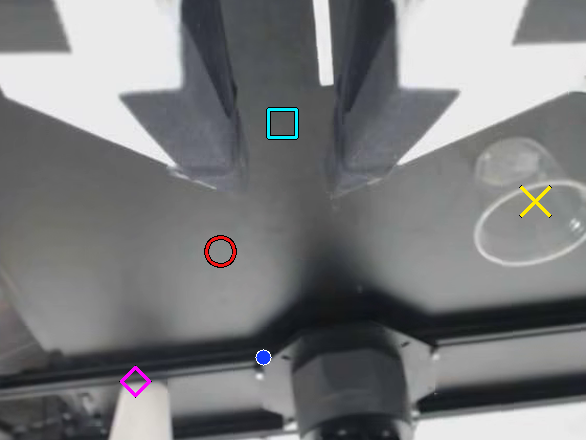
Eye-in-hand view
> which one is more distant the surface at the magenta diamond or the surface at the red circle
The surface at the magenta diamond
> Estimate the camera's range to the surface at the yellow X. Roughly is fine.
22 inches
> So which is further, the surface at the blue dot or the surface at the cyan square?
The surface at the blue dot
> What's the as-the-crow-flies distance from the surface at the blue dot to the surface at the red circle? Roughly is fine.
6 inches
